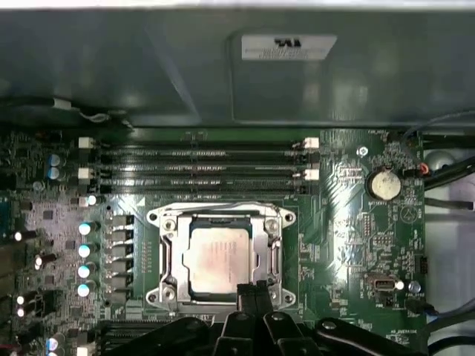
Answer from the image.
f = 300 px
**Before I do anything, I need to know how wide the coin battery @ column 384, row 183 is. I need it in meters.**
0.024 m

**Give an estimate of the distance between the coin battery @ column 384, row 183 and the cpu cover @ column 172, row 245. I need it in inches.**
5.9 in

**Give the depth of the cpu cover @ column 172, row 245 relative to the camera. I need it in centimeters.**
19.9 cm

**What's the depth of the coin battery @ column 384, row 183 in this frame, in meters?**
0.200 m

